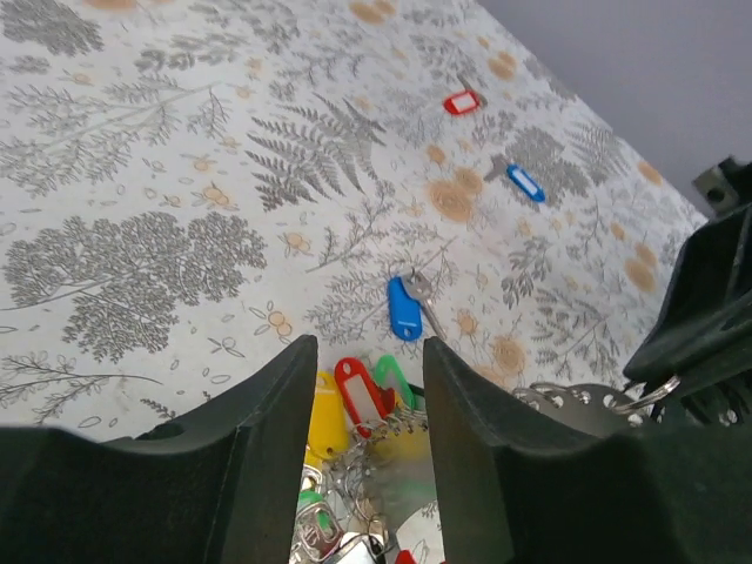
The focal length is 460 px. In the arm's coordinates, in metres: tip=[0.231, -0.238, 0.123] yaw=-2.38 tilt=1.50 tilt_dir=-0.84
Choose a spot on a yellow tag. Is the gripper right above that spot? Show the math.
Yellow tag: at (327, 435)
Where the gripper would land: (280, 440)
Error right in the picture: about 0.022 m
Error up in the picture: about 0.004 m
Picture right, in the arm's axes = (cos(yaw), sin(yaw)) = (cos(-2.38), sin(-2.38)) = (-0.724, -0.690)
Picture up, in the arm's axes = (-sin(yaw), cos(yaw)) = (0.690, -0.724)
Move = error right * picture right + error up * picture up = 0.022 * (-0.724, -0.690) + 0.004 * (0.690, -0.724) = (-0.013, -0.018) m
Goal = tip + move = (0.231, -0.238) + (-0.013, -0.018) = (0.218, -0.256) m
Length of the move = sqrt((-0.013)^2 + (-0.018)^2) = 0.022 m
Lined up (within 0.02 m)? 0.022 >= 0.02, so no
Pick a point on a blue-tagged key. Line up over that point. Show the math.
Blue-tagged key: at (403, 308)
Where the gripper would land: (280, 440)
Error right in the picture: about 0.069 m
Error up in the picture: about 0.094 m
Picture right, in the arm's axes = (cos(yaw), sin(yaw)) = (cos(-2.38), sin(-2.38)) = (-0.724, -0.690)
Picture up, in the arm's axes = (-sin(yaw), cos(yaw)) = (0.690, -0.724)
Move = error right * picture right + error up * picture up = 0.069 * (-0.724, -0.690) + 0.094 * (0.690, -0.724) = (0.015, -0.116) m
Goal = tip + move = (0.231, -0.238) + (0.015, -0.116) = (0.246, -0.354) m
Length of the move = sqrt(0.015^2 + (-0.116)^2) = 0.117 m
Lined up before the move (within 0.02 m)? 0.117 >= 0.02, so no
